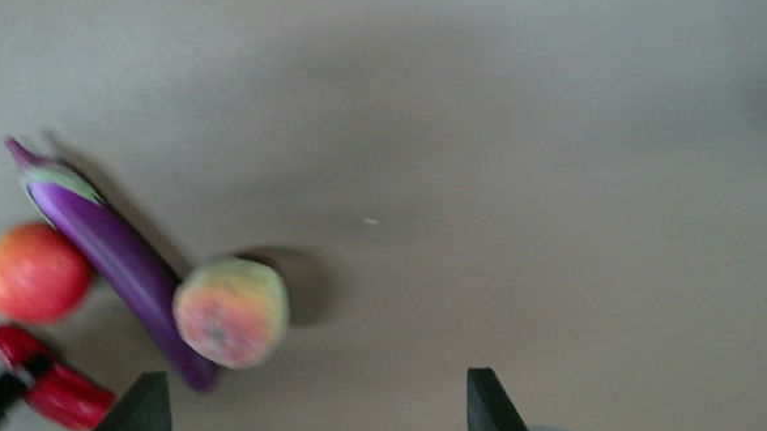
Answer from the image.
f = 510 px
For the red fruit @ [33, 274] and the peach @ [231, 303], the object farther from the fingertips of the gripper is the red fruit.
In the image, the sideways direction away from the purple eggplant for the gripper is right.
